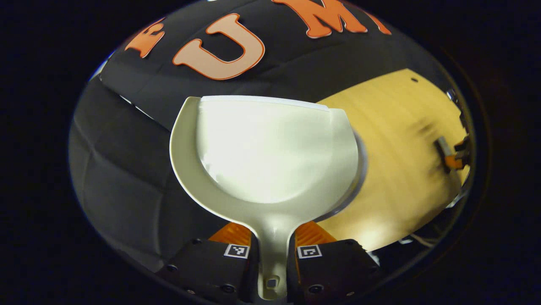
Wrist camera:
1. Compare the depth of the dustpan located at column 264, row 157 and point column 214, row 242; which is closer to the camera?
point column 214, row 242
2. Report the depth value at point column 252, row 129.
13.0 cm
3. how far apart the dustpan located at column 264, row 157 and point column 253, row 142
1.9 cm
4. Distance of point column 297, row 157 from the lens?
13.3 cm
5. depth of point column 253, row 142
12.9 cm
